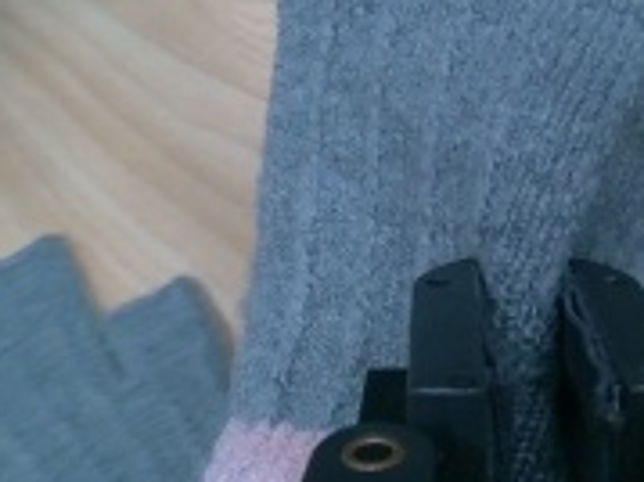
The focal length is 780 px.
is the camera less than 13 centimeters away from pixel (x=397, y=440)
yes
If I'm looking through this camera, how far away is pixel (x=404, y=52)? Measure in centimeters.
12.3 centimeters from the camera.
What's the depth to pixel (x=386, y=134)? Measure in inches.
It's roughly 4.8 inches from the lens.
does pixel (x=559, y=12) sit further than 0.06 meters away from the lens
yes
